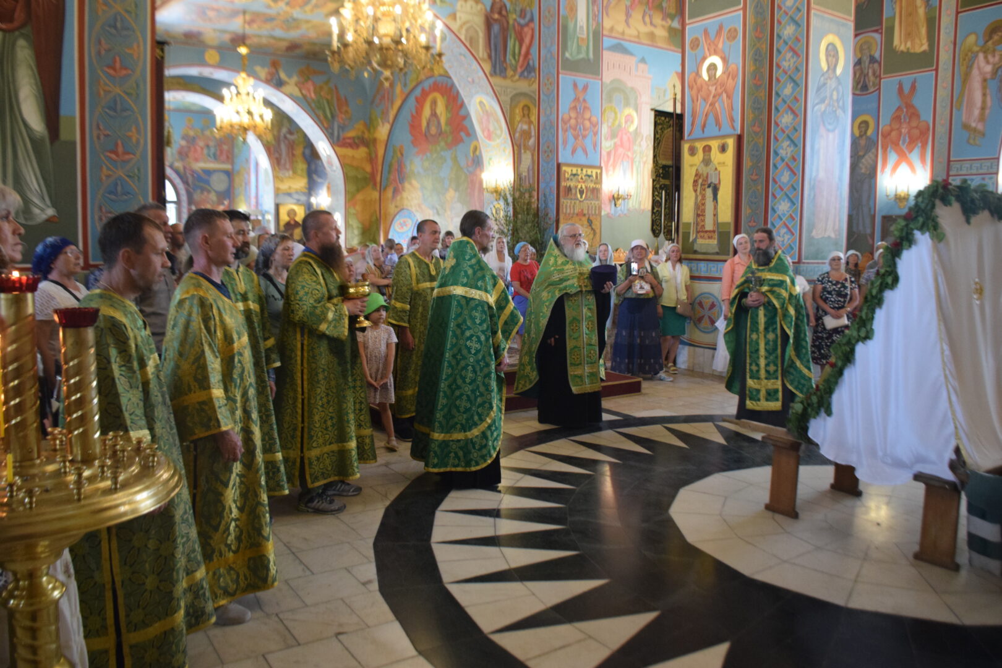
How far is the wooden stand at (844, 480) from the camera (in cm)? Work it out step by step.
Edge pixels: (830, 486), (861, 491)
Real span: about 21.7 cm
Span in pixels = sqrt((861 - 830)^2 + (491 - 486)^2) = 31 px
Focal length: about 750 px
Distance = focal length * real span / span in pixels = 750 * 21.7 / 31 = 525.0 cm
